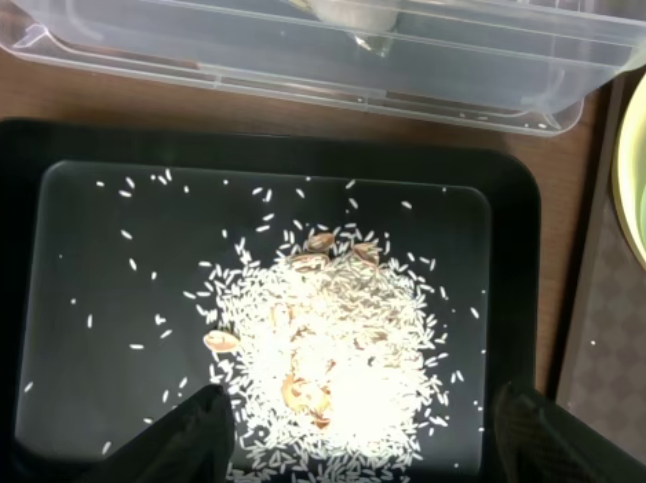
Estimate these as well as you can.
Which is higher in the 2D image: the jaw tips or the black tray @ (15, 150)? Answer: the black tray @ (15, 150)
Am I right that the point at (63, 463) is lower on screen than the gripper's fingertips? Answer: yes
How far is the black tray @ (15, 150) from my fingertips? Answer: 0.222 meters
